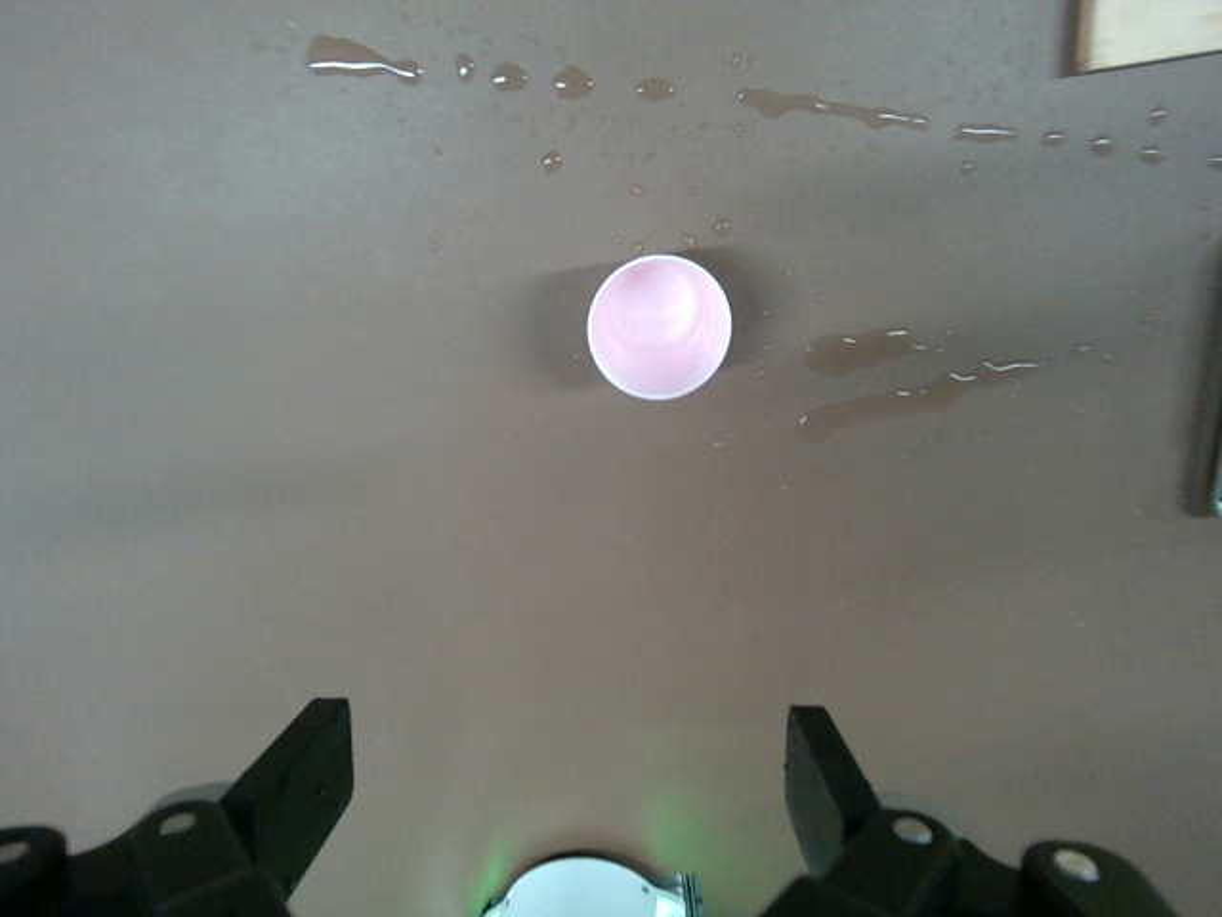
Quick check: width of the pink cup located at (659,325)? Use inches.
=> I'd put it at 3.4 in.
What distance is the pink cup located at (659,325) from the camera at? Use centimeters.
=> The depth is 45.3 cm.
